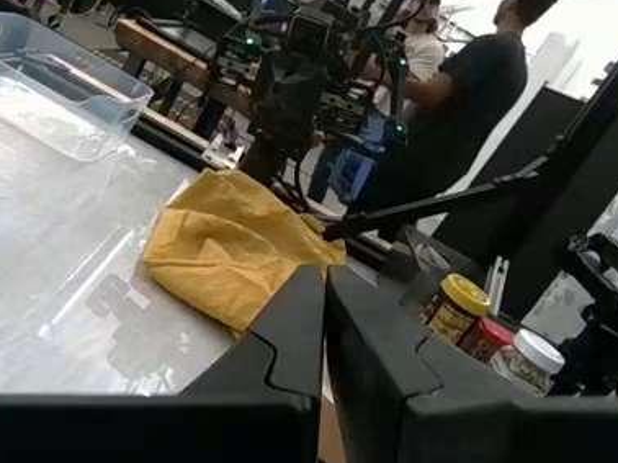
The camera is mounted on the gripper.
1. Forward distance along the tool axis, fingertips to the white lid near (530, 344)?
30.2 centimeters
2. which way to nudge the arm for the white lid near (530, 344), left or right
Right
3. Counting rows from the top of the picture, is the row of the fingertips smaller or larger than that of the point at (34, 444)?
Smaller
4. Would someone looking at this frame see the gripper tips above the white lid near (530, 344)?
Yes
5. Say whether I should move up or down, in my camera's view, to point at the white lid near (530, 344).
Down
